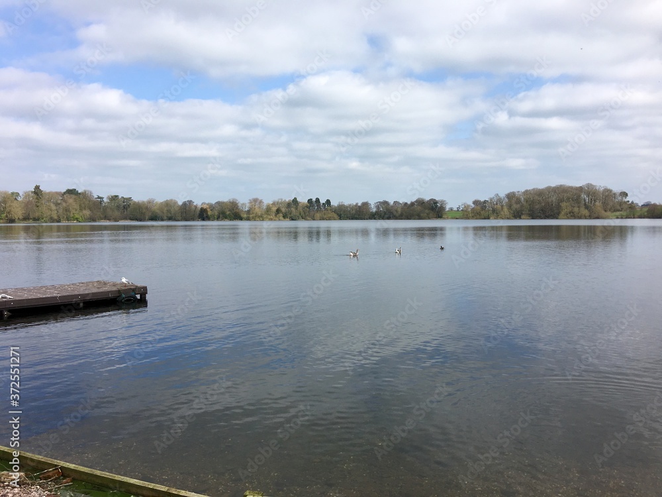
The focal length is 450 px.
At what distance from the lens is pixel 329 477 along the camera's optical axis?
25.1 feet

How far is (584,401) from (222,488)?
8210 mm

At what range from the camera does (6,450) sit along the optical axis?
286 inches

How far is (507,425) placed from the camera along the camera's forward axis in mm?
9352

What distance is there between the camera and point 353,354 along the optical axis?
547 inches

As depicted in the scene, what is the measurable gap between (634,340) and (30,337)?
2134 cm

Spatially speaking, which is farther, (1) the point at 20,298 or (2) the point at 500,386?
(1) the point at 20,298

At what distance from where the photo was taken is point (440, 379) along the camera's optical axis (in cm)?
1176

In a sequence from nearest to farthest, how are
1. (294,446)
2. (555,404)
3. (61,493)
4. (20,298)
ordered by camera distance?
(61,493) → (294,446) → (555,404) → (20,298)

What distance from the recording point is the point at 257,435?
904cm

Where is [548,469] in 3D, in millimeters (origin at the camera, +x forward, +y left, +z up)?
(7824, -3752, -3809)

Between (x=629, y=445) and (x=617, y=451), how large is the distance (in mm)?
392

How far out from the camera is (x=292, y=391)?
36.4 feet

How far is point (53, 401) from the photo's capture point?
10.8m

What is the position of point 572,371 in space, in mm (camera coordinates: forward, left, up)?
(12305, -6547, -3332)

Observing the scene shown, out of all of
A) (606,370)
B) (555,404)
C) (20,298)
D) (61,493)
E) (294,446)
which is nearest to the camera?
(61,493)

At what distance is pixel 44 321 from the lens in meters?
19.7

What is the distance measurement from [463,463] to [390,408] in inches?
92.2

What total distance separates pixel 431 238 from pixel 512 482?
213ft

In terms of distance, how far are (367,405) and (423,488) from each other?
3.03 m

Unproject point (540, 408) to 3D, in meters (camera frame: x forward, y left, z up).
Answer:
(10.11, -4.67, -3.56)

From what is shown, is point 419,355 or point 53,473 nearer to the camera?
point 53,473

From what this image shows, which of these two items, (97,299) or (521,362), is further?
(97,299)
